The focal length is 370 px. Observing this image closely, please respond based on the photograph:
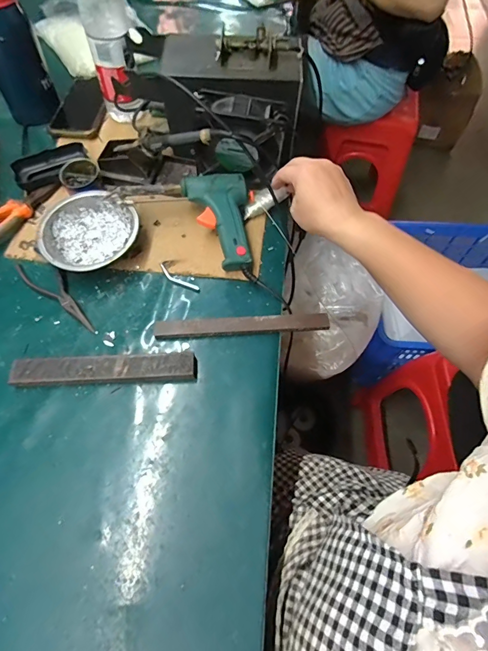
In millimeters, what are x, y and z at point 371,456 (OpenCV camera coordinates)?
(330, 339, 948)

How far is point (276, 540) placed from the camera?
41.6 cm

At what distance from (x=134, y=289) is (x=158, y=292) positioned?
0.108ft

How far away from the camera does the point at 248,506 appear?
1.224 feet

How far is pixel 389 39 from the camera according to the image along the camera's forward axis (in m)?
0.867

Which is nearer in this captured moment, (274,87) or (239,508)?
(239,508)

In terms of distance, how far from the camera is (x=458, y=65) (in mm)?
1564

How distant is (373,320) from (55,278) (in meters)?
0.524

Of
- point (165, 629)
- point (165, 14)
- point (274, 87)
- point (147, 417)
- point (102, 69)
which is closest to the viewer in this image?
point (165, 629)

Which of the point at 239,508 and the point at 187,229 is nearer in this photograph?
the point at 239,508

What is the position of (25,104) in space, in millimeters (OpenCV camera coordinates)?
(-354, -359, 594)

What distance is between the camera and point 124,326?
466 mm

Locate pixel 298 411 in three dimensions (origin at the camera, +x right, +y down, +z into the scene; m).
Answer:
(0.157, 0.248, 1.054)

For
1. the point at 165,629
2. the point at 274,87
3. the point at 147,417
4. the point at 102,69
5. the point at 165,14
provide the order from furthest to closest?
the point at 165,14 → the point at 102,69 → the point at 274,87 → the point at 147,417 → the point at 165,629

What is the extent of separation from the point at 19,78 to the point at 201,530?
692mm

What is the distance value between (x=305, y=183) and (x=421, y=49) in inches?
31.35

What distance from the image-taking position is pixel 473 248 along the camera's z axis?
114.8 centimetres

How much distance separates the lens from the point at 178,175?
0.572m

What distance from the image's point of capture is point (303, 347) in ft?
2.204

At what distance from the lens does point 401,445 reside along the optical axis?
109.8cm

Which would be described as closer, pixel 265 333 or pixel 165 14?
pixel 265 333

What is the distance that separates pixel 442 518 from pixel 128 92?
57.0 centimetres

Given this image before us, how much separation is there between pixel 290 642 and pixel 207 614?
0.080 m
